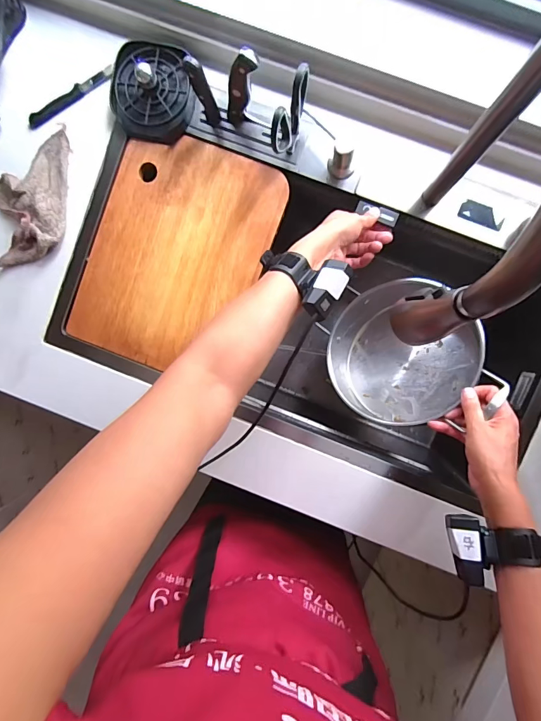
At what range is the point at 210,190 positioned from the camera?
22.82 inches

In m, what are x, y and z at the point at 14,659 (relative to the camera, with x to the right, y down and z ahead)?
(-0.100, 0.117, 0.150)

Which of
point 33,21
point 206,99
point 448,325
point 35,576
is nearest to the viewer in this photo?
point 35,576

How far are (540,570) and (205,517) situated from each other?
1.665 ft

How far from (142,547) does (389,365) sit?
21.57 inches

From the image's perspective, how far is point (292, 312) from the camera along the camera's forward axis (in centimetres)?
43.9

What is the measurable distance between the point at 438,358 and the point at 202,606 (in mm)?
496

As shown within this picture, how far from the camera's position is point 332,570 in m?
0.68

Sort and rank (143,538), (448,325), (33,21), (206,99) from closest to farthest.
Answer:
(143,538) < (448,325) < (206,99) < (33,21)

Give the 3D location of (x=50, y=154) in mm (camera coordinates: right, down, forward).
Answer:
(-335, -315, 585)

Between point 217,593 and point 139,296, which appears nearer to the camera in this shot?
point 217,593

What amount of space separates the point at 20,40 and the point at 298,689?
865 mm

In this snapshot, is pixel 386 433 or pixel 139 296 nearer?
pixel 139 296

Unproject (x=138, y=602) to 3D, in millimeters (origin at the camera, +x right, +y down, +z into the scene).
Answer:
(-181, 332, 526)

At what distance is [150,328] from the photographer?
0.60 m

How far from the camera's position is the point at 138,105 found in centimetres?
56.2

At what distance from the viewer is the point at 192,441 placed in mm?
286

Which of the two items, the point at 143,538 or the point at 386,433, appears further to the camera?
the point at 386,433

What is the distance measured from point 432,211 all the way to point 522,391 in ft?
1.01

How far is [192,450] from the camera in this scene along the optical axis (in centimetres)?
28.5

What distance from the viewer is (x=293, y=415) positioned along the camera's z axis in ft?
2.11

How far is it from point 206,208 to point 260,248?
0.333 feet

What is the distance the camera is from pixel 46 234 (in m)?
0.57
